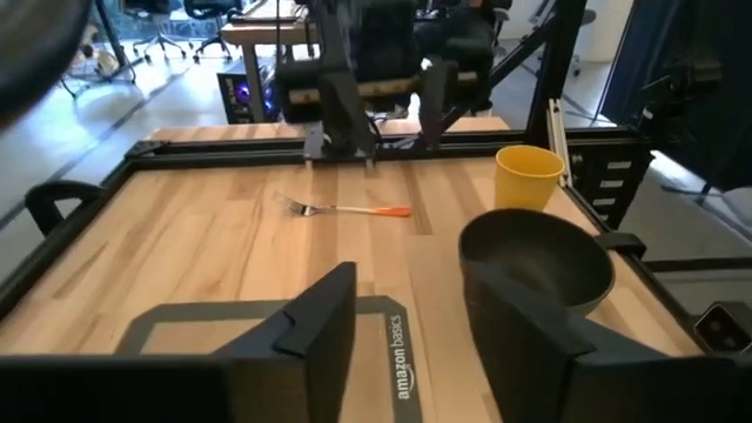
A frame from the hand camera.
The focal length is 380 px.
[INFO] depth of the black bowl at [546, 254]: 43.6 cm
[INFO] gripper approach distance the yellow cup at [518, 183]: 34.6 cm
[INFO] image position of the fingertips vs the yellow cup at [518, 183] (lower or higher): lower
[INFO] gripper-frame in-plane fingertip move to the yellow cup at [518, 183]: right 15.7 cm, down 6.5 cm
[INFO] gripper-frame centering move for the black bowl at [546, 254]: right 18.2 cm, down 13.6 cm
